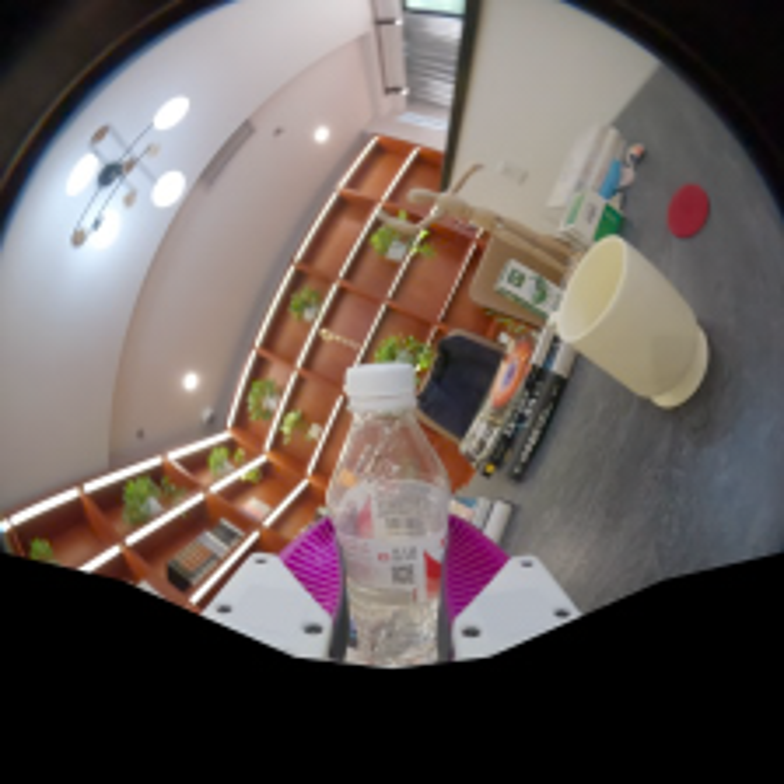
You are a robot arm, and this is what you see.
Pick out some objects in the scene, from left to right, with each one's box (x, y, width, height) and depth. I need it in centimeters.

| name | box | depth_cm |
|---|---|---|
| green potted plant | [206, 448, 25, 32] | 211.1 |
| green potted plant | [248, 378, 32, 42] | 244.2 |
| wooden shelf | [262, 273, 67, 91] | 257.2 |
| green potted plant | [280, 410, 42, 34] | 250.8 |
| green potted plant | [290, 284, 32, 38] | 237.6 |
| wooden shelf | [298, 196, 76, 84] | 248.9 |
| wooden shelf | [308, 290, 74, 98] | 249.7 |
| wooden shelf | [346, 136, 67, 64] | 239.8 |
| green potted plant | [371, 210, 63, 52] | 224.6 |
| green potted plant | [374, 336, 60, 38] | 228.8 |
| wooden shelf | [388, 147, 53, 63] | 235.1 |
| green and white box | [494, 259, 70, 59] | 42.6 |

